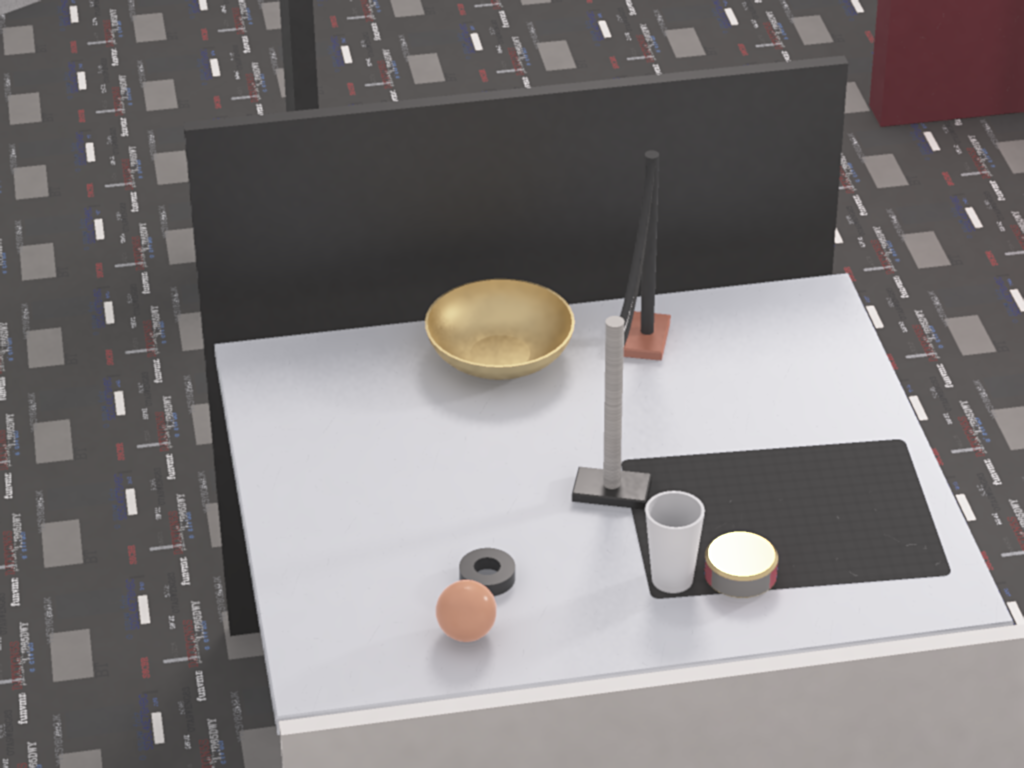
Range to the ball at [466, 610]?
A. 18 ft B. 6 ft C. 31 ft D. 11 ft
D

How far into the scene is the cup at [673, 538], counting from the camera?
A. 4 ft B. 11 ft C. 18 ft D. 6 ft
B

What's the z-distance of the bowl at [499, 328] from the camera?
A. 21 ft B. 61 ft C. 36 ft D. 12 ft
D

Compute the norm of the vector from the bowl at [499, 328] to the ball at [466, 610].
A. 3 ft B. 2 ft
B

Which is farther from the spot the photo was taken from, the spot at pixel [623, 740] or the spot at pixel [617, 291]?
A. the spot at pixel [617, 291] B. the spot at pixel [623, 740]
A

